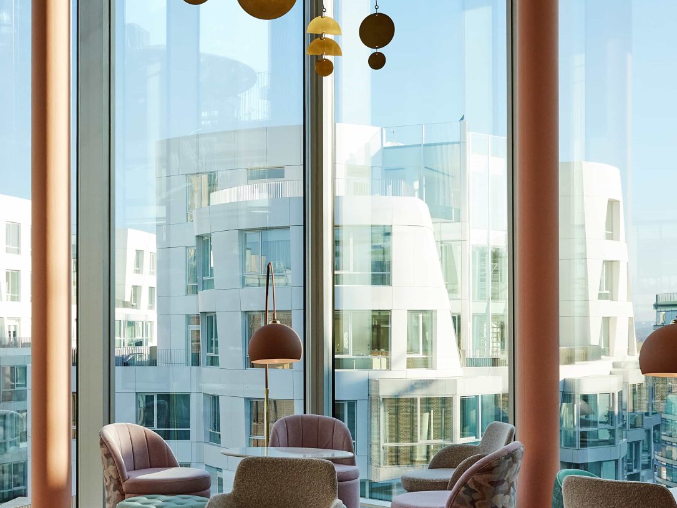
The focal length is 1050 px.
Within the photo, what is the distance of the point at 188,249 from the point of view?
801cm

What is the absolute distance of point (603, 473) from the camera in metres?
6.99

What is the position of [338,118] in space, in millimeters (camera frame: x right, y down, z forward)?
(-13, -1057, 8382)

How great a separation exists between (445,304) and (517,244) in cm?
101

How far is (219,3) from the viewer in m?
8.16

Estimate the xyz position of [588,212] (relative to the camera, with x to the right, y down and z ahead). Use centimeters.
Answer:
(159, -26, 703)

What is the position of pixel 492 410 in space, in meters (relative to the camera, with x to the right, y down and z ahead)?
(1.08, 1.12, 7.60)

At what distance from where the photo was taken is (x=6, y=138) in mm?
7016

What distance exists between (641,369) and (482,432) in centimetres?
253

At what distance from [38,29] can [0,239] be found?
143 centimetres

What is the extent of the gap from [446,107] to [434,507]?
2.98 meters

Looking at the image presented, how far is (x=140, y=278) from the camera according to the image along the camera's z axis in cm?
776

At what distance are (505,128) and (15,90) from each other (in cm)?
339

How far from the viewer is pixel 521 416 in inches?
265

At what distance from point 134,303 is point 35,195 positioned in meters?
1.34

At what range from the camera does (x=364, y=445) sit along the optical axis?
8217 mm

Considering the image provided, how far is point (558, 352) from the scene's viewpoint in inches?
264

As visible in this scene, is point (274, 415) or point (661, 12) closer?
point (661, 12)

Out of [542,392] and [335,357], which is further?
[335,357]

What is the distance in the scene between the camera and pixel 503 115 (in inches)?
296

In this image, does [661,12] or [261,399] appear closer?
[661,12]
